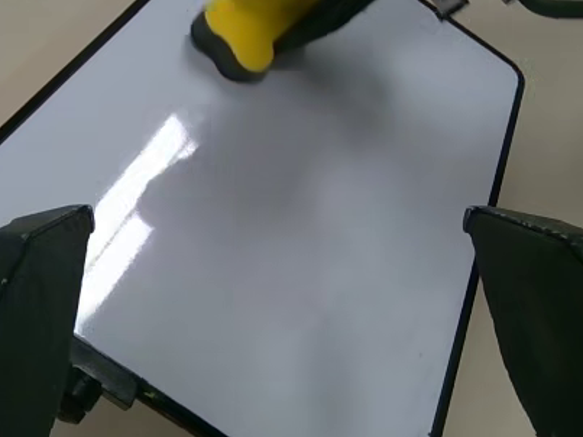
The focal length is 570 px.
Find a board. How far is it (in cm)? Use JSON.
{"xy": [281, 278], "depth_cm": 22.6}
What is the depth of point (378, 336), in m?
0.23
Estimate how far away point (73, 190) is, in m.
0.21
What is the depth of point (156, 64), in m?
0.25
